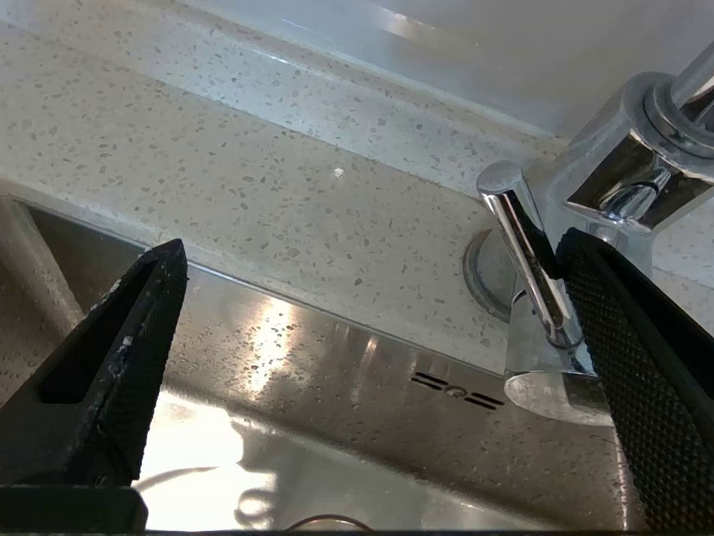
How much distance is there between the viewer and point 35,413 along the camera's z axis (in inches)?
2.65

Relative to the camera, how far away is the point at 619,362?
95 millimetres

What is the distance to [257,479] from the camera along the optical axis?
0.382 metres

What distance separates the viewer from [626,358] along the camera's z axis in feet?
0.301

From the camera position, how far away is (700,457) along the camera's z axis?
7.2 cm

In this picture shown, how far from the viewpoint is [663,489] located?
3.15 inches

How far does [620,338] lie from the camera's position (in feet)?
0.308
